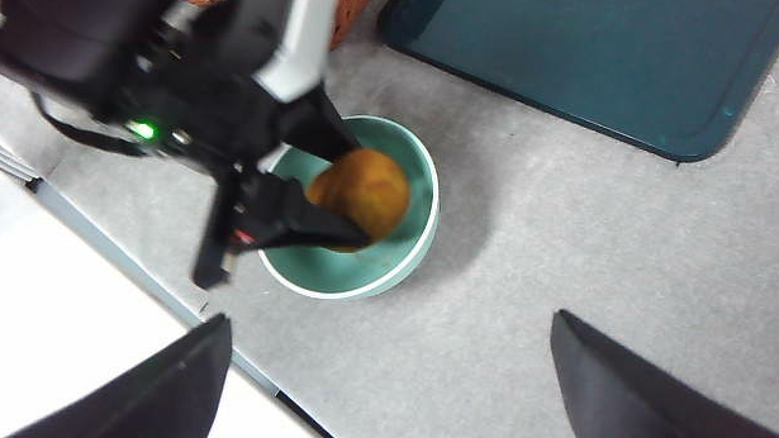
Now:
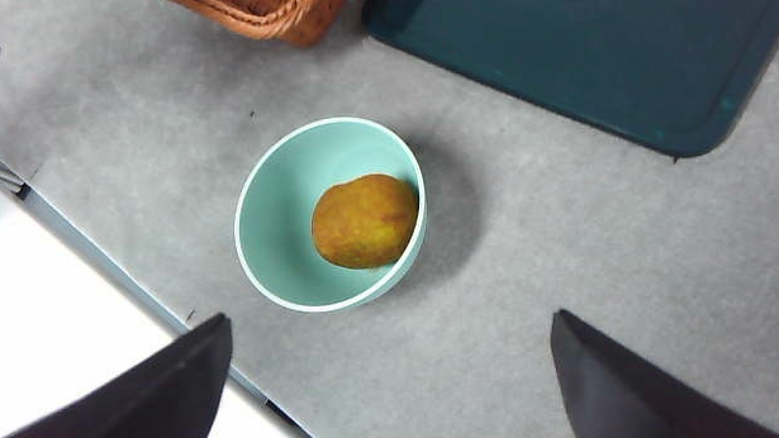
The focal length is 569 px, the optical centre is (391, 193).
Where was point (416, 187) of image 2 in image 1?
[429, 186]
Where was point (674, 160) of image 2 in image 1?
[676, 164]
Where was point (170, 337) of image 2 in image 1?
[181, 328]
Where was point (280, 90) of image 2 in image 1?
hidden
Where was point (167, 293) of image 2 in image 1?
[181, 285]
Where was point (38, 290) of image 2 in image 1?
[53, 281]
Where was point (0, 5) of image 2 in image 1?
hidden
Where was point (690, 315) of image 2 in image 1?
[692, 311]
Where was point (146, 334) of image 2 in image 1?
[160, 322]
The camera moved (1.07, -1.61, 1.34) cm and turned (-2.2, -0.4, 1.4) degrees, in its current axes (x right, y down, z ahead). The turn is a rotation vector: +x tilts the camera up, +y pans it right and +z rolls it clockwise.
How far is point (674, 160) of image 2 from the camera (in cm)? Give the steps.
Match in image 1: (676, 164)
Lens distortion: small
Without the rotation = (676, 164) rotated by (2.2, 0.4, -1.4) degrees = (681, 135)
Parallax in y = 135 - 160 = -25 px
Pixels from centre = 135 - 193 = -58 px
Depth = (focal length * move down - pixels from centre * move ahead) / parallax = (569 * (-1.61) - (-58) * 1.34) / (-25) = (-916.09 - (-77.72)) / (-25) = -838.37 / (-25) = 33.5 cm
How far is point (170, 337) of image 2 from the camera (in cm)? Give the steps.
Match in image 1: (181, 328)
Lens distortion: small
Without the rotation = (181, 328) rotated by (2.2, 0.4, -1.4) degrees = (190, 310)
Parallax in y = 310 - 337 = -27 px
Pixels from centre = 310 - 193 = 117 px
Depth = (focal length * move down - pixels from centre * move ahead) / parallax = (569 * (-1.61) - 117 * 1.34) / (-27) = (-916.09 - 156.78) / (-27) = -1072.87 / (-27) = 39.7 cm
